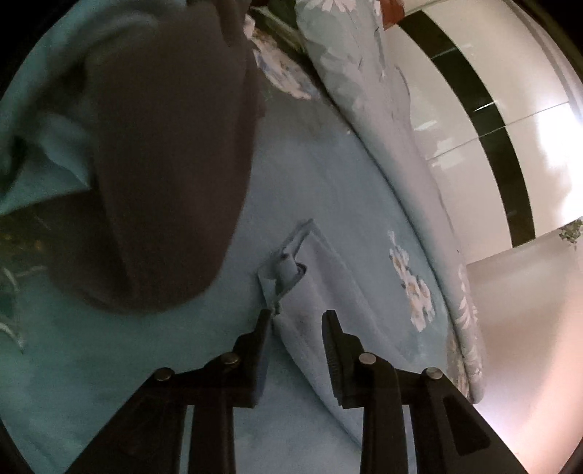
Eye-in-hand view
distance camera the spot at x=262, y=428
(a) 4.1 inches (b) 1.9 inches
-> (a)
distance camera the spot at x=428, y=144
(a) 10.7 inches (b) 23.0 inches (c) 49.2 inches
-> (c)
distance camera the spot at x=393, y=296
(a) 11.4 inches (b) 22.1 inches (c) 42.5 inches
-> (a)
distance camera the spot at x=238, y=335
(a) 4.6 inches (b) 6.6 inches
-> (a)
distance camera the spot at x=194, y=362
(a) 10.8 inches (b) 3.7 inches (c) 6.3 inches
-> (b)
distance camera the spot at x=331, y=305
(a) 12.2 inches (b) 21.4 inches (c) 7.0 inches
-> (c)
